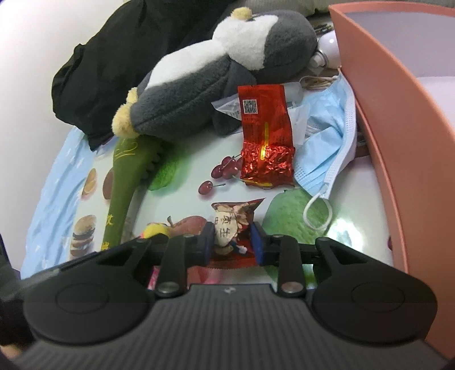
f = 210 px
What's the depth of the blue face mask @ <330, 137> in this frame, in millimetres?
188 millimetres.
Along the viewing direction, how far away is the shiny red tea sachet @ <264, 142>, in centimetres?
20.5 centimetres.
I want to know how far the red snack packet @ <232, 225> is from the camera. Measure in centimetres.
13.7 centimetres.
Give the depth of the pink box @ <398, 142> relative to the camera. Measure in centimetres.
10.6 centimetres.
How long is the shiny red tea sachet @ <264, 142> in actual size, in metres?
0.100 metres.
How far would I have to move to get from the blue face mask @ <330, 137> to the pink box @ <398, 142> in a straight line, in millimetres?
85 millimetres.
